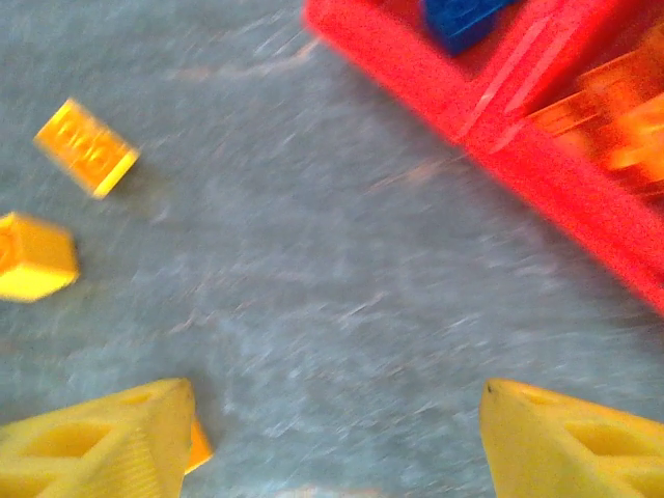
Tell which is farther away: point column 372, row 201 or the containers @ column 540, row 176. point column 372, row 201
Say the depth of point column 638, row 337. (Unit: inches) approximately 7.6 inches
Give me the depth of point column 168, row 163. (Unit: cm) approximately 25.8 centimetres
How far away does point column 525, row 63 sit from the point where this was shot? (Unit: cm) approximately 16.6 centimetres
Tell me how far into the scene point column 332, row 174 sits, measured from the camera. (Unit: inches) approximately 9.4 inches
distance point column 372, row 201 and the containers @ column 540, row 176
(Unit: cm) approximately 8.6 centimetres
